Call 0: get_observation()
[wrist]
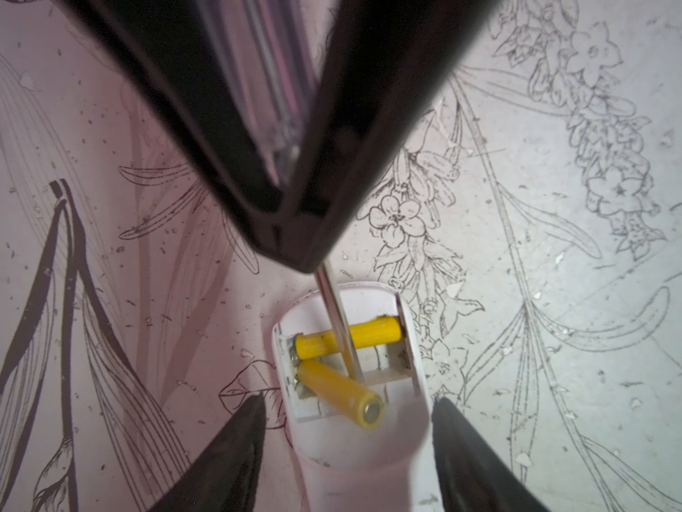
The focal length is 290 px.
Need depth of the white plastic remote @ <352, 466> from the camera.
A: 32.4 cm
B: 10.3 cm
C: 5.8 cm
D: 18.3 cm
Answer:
B
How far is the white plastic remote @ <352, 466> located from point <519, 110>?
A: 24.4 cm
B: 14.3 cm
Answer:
B
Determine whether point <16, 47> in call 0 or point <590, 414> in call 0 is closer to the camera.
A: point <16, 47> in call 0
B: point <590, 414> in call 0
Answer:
B
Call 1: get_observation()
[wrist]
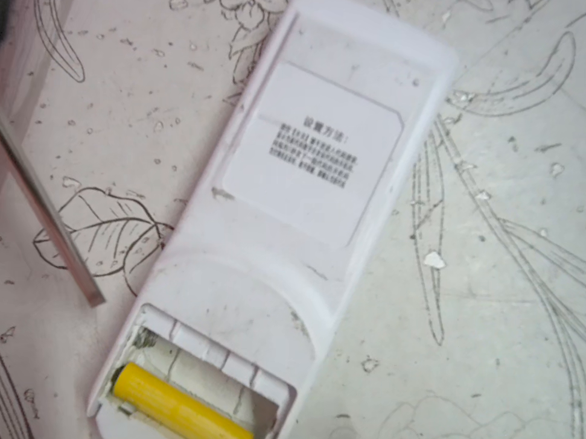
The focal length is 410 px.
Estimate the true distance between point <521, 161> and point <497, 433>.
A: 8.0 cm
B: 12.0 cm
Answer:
A
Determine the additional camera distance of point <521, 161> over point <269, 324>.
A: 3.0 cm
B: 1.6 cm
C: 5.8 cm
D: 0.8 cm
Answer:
A
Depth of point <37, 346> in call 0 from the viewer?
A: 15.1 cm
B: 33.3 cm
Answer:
A
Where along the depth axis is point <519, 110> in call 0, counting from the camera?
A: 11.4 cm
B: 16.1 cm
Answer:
A
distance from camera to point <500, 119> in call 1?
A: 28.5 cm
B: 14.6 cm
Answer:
B
